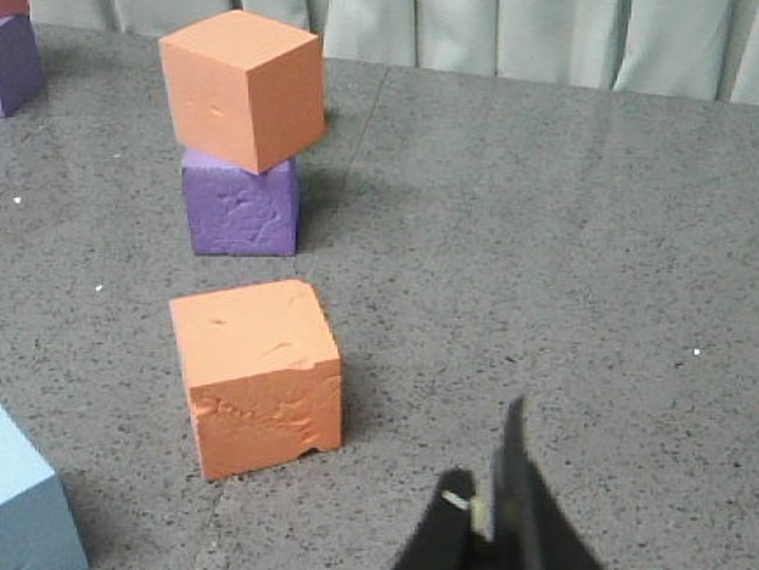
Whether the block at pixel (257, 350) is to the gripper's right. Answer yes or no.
no

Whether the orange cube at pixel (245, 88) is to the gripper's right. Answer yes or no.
no

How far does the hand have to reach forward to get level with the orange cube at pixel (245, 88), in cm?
around 35.4 cm

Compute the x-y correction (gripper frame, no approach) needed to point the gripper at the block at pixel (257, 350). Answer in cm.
left 9.8 cm, down 8.0 cm

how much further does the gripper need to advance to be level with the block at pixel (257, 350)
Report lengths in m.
around 0.238 m

